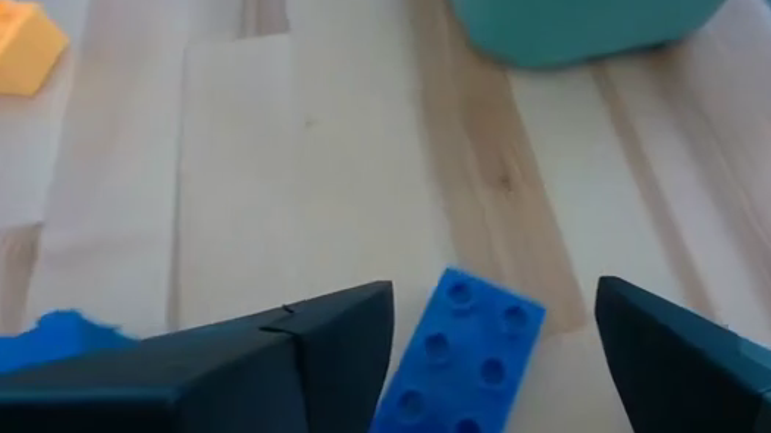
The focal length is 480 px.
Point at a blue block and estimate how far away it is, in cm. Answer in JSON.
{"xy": [454, 376], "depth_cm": 13.0}
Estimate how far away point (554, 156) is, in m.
0.182
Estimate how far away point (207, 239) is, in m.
0.161
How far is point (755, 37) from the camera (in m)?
0.216
